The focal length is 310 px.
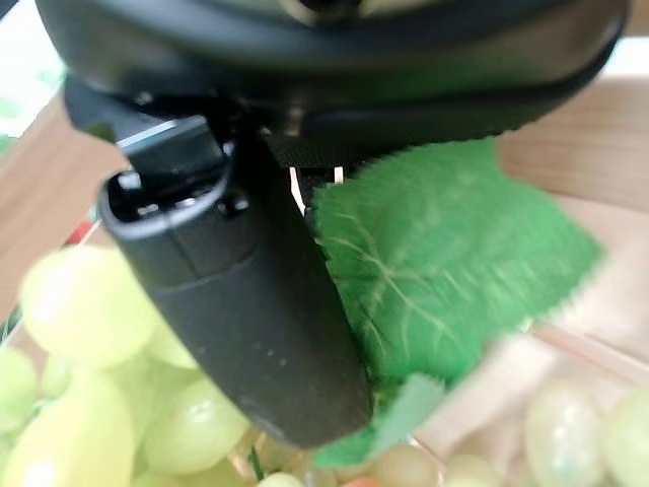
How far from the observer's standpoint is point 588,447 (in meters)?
0.069

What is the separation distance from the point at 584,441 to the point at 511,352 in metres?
0.062

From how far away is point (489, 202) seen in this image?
8.2 centimetres

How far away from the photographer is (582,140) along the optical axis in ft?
0.304

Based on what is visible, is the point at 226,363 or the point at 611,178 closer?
the point at 226,363

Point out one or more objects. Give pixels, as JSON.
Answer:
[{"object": "green leaf", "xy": [436, 264]}]

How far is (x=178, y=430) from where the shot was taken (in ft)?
0.277

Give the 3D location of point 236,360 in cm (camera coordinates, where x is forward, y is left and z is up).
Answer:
(6.0, 1.7, -2.1)

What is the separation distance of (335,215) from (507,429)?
12.1 centimetres

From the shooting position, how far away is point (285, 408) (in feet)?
0.228

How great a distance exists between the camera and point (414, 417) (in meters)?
0.089

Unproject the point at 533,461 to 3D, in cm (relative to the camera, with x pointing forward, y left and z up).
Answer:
(7.9, -5.5, -5.4)

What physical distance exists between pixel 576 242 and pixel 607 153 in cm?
3.2

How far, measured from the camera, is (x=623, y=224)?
96 millimetres

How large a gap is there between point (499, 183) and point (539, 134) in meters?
0.033

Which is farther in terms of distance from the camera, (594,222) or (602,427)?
(594,222)

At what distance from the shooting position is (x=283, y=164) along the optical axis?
68mm
